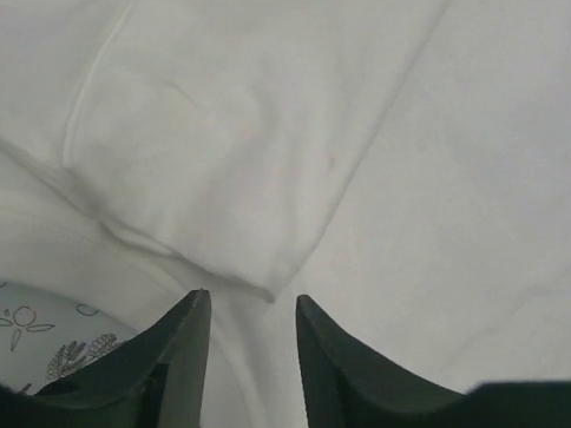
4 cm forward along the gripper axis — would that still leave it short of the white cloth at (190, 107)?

yes

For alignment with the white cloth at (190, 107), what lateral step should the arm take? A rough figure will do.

0.02 m left

